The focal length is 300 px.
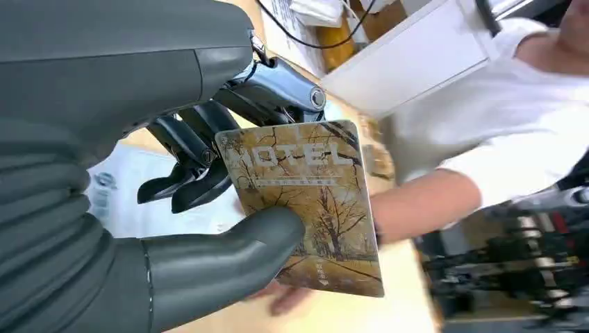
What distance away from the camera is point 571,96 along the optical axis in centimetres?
49.4

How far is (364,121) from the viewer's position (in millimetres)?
547

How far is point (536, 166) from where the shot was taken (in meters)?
0.51

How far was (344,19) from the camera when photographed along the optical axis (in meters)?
0.51

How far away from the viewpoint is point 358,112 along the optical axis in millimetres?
536

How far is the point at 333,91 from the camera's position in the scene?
0.47 metres
